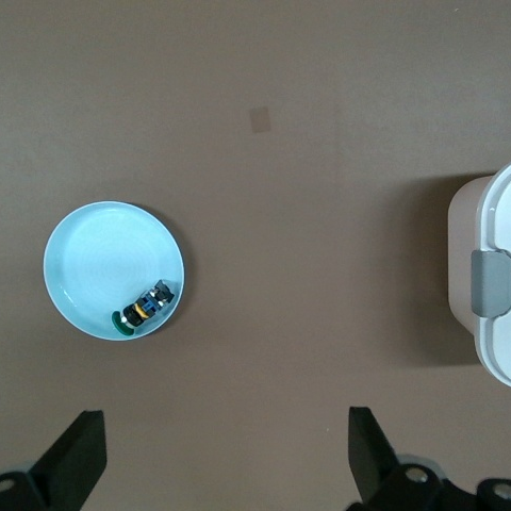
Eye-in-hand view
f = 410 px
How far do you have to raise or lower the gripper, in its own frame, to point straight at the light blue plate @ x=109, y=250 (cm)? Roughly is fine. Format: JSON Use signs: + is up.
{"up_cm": 4}
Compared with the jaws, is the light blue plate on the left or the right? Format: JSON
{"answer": "left"}
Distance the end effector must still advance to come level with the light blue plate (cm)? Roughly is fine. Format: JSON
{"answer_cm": 39}
